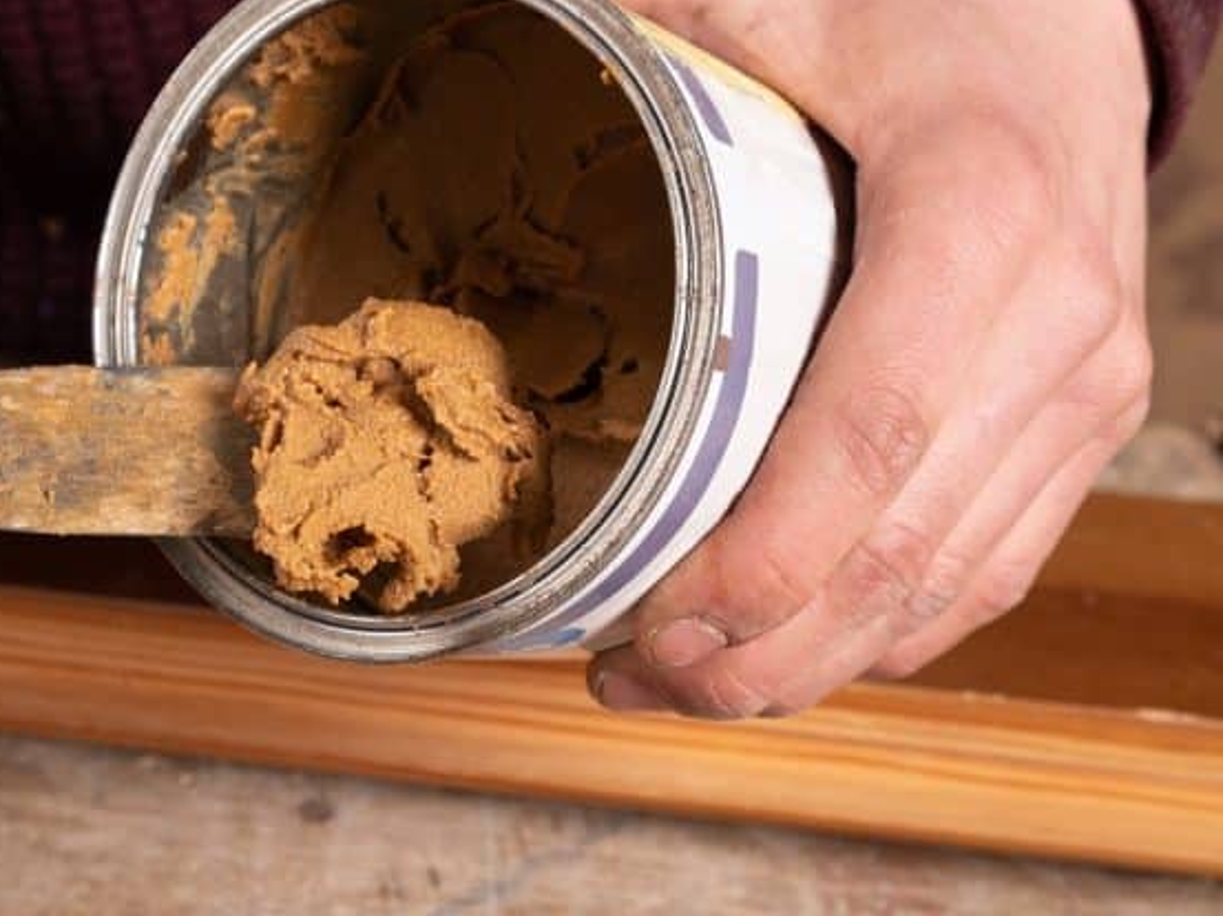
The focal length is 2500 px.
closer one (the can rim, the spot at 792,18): The can rim.
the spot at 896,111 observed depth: 0.383 m.
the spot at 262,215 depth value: 0.403 m.
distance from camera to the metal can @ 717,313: 0.336 m.
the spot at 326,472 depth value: 0.362 m.
